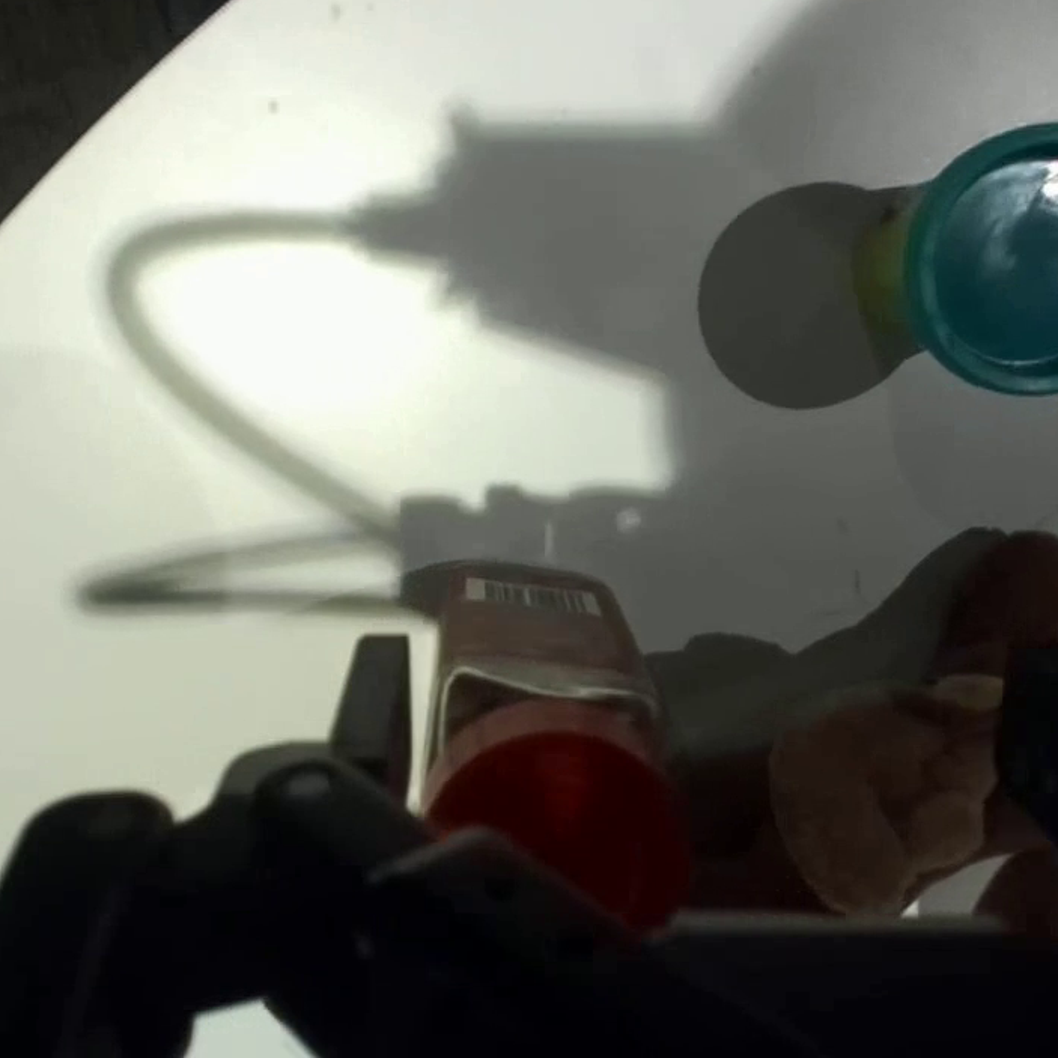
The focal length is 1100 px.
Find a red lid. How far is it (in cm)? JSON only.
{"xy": [547, 774], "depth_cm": 17.6}
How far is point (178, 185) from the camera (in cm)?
25.7
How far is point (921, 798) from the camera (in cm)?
20.9
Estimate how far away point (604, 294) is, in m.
0.264
